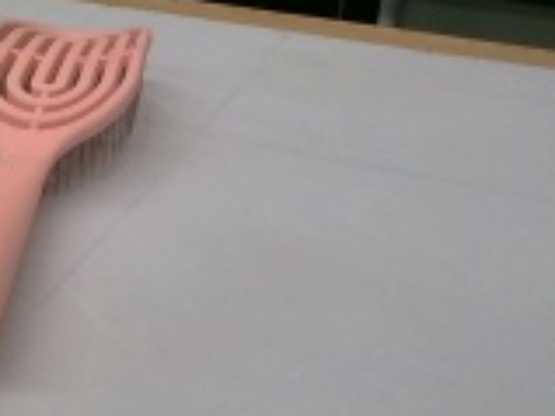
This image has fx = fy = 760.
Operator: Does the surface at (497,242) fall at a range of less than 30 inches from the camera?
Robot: yes
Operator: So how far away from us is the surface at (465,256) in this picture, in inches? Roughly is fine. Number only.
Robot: 10
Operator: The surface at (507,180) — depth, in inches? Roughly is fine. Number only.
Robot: 12
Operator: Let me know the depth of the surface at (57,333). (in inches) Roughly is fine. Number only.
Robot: 8
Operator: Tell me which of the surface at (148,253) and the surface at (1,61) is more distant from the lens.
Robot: surface at (1,61)
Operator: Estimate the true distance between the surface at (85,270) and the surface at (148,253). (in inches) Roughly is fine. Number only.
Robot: 1
